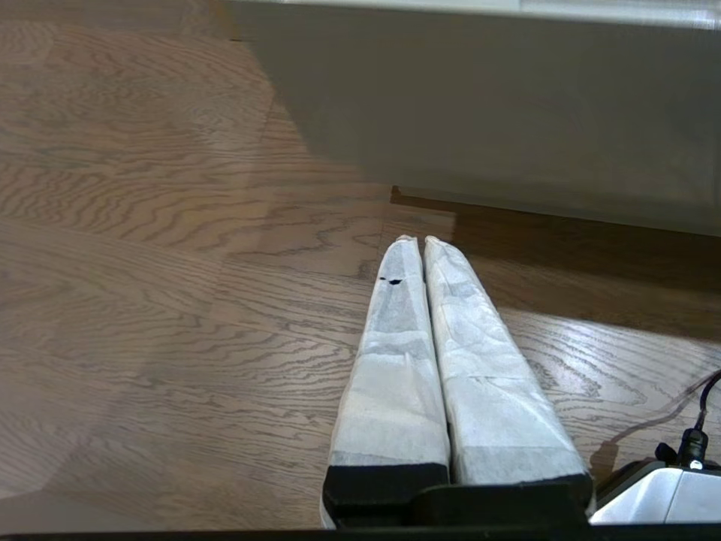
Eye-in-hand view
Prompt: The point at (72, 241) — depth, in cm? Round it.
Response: That's 108cm.

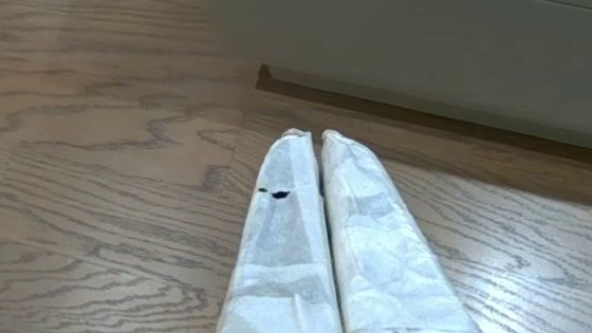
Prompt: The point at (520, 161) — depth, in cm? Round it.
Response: That's 93cm.

